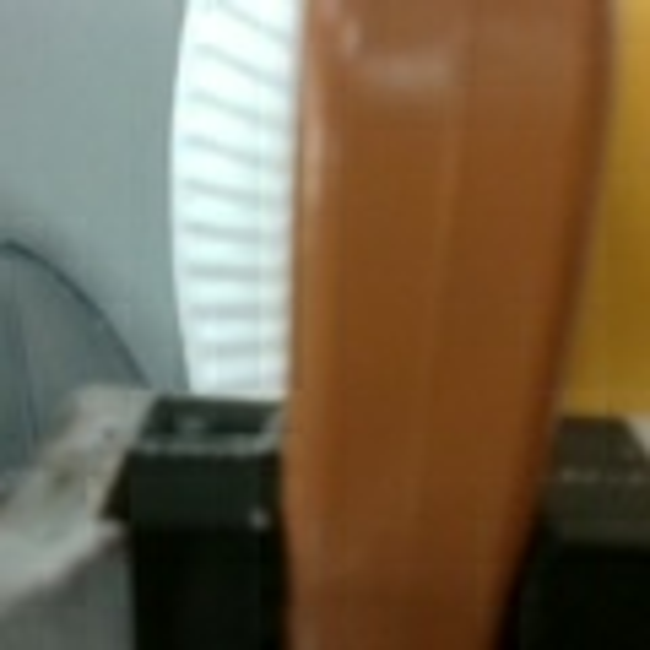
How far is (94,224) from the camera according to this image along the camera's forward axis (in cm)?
24.5

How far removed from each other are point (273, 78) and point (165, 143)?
0.203ft

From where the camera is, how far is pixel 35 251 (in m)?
0.276

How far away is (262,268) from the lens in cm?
17.2

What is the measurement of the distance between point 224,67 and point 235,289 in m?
0.045

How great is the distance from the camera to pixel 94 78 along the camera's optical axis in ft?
0.742

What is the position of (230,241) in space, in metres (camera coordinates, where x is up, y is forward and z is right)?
(0.023, 0.173, -0.026)

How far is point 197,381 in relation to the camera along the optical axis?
0.186m

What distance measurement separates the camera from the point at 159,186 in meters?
0.217

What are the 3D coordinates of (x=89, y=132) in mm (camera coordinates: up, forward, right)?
(62, 235, -74)

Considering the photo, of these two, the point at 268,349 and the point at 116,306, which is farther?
the point at 116,306

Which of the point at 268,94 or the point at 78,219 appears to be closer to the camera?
the point at 268,94

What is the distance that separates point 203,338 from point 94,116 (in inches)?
3.46

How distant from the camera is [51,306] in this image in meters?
0.268

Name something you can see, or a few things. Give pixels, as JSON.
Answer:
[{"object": "brown toast", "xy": [436, 311]}]

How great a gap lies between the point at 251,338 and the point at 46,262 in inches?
4.95

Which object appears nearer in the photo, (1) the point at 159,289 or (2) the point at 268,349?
(2) the point at 268,349

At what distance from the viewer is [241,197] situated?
16.9 centimetres
